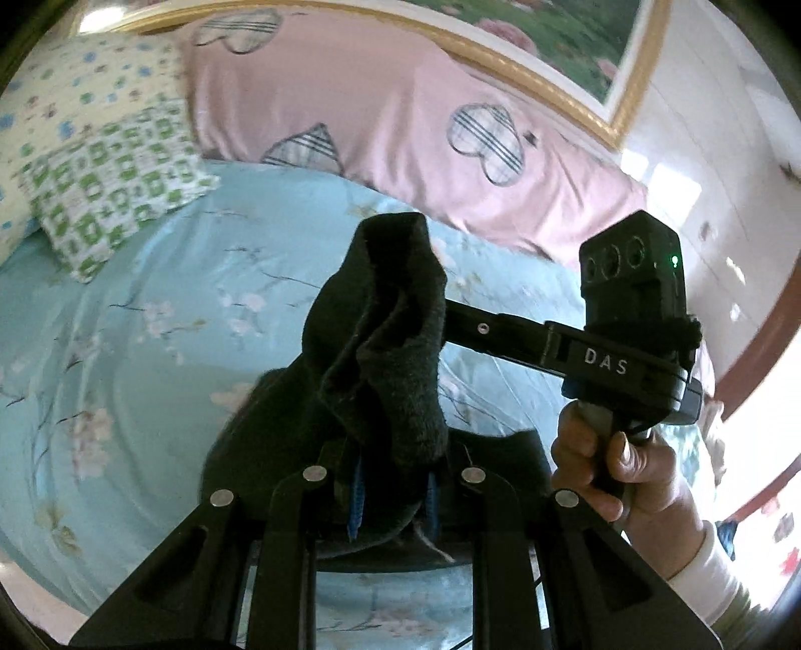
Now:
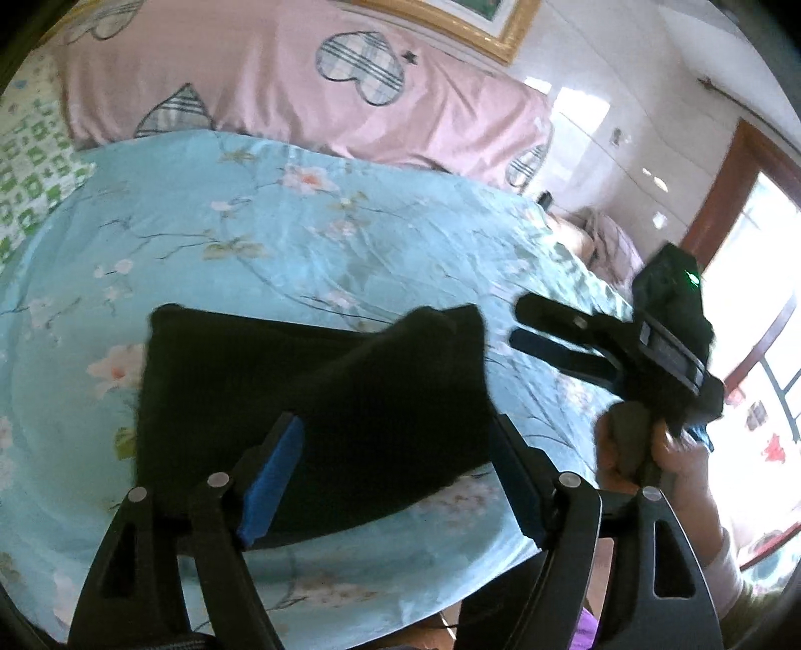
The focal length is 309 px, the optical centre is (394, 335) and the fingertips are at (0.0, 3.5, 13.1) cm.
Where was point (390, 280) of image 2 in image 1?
[494, 372]
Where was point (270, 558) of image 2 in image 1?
[359, 592]
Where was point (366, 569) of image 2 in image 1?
[432, 612]
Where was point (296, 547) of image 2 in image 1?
[382, 586]
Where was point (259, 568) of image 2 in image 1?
[347, 598]
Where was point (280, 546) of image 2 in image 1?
[366, 572]
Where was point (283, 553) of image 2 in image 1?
[370, 589]
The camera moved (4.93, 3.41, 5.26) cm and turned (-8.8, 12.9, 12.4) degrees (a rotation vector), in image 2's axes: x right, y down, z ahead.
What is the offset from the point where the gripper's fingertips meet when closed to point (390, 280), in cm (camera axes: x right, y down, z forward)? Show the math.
In image 1: (494, 372)
Lens distortion: too large to triangulate
Estimated depth ≈ 37.4 cm
Right of the camera = (x - centre x) * depth / focal length = (390 - 394) * 37.4 / 309 = -0.5 cm
Down from the camera = (y - centre y) * depth / focal length = (280 - 335) * 37.4 / 309 = -6.7 cm
From the fingertips = (right, down, depth) - fingertips = (-0.5, -6.7, 37.4) - (0.0, 3.5, 13.1) = (-0.5, -10.2, 24.3) cm
Between the fingers? no
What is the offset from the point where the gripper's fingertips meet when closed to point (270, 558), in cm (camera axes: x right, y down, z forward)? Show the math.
In image 1: (359, 592)
Lens distortion: too large to triangulate
Estimated depth ≈ 14.5 cm
Right of the camera ≈ -7.8 cm
Down from the camera ≈ 14.0 cm
From the fingertips = (right, down, depth) - fingertips = (-7.8, 14.0, 14.5) - (0.0, 3.5, 13.1) = (-7.8, 10.5, 1.4) cm
Between the fingers? no
